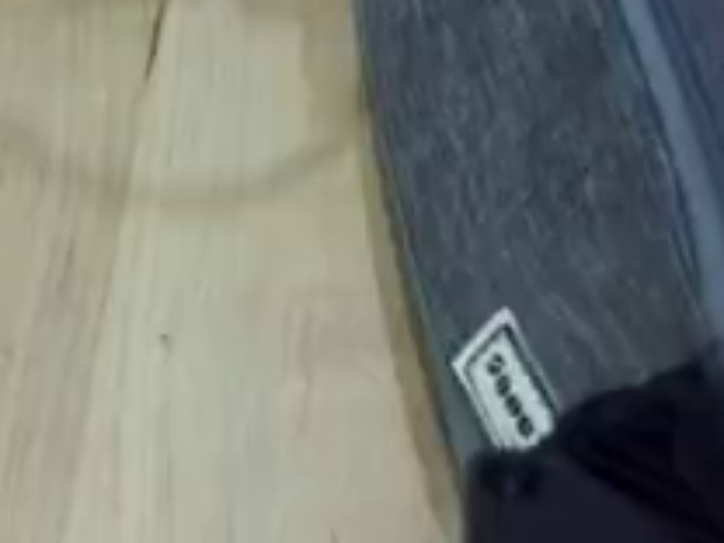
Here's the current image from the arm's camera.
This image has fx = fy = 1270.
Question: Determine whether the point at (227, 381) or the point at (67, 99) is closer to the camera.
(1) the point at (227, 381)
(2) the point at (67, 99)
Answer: (1)

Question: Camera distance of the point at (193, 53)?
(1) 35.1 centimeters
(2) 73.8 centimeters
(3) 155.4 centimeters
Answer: (1)

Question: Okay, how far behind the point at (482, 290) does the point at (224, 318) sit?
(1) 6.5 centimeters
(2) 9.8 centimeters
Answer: (1)

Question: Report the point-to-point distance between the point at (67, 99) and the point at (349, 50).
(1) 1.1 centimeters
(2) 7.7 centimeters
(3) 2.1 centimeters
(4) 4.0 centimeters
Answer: (2)

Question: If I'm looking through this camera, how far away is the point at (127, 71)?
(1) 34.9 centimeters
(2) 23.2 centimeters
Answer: (1)

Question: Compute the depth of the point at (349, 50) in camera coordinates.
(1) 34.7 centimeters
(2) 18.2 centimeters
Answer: (1)

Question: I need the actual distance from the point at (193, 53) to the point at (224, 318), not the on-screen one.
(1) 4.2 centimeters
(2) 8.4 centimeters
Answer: (2)

